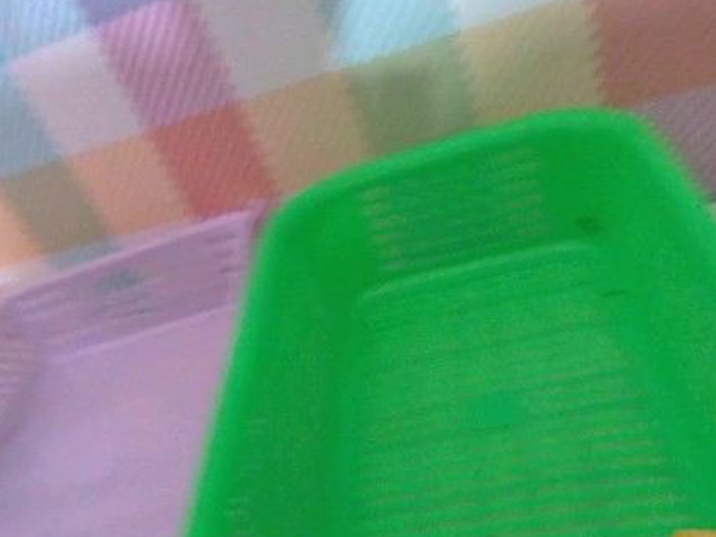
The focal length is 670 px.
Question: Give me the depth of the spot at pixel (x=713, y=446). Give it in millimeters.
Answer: 328 mm

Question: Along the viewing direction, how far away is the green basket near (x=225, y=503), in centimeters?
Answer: 29.9 cm

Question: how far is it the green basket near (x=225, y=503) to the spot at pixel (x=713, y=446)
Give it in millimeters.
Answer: 236 mm

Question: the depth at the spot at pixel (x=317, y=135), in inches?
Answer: 21.5 in

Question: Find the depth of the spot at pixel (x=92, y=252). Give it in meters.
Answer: 0.642 m

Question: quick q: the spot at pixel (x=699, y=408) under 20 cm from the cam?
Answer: No

